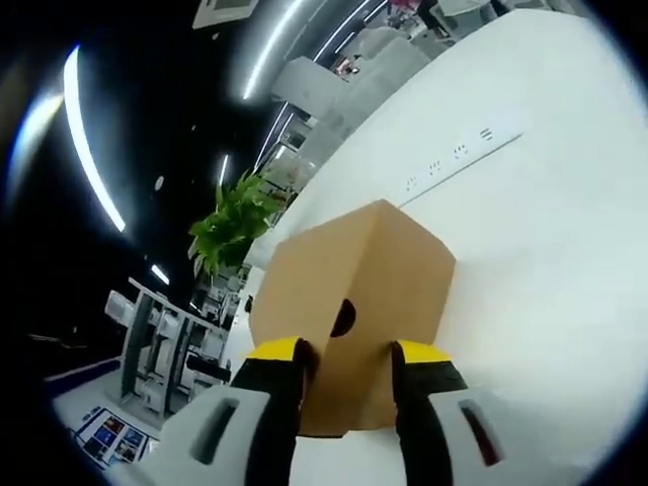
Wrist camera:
Looking at the spot at <408, 146> and the spot at <505, 194>, what sits nearer the lens is the spot at <505, 194>.
Along the camera's viewing axis, the spot at <266, 240> is 649 millimeters out.
A straight line from the spot at <320, 210> to the spot at <356, 98> would be 531 millimeters long.
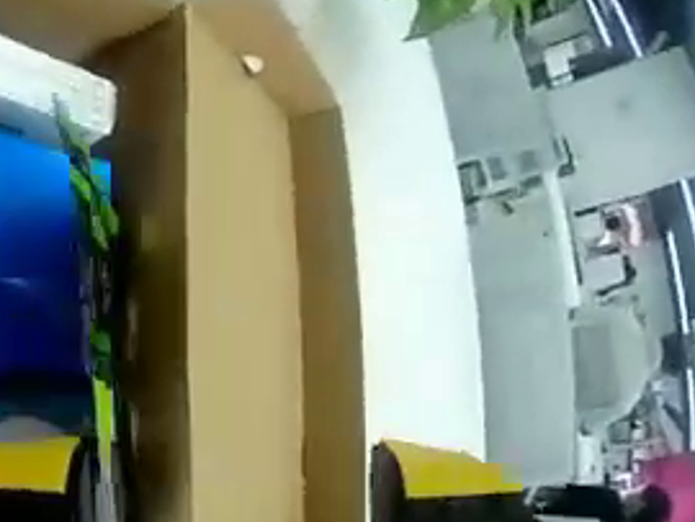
Looking at the spot at <294, 261> and the spot at <359, 119>, what sits nearer the lens is the spot at <294, 261>.
Along the camera's viewing axis, the spot at <588, 507> is 2104 millimeters out.
A straight line from the spot at <588, 507> to the spot at <310, 304> would be 2358 millimeters long.
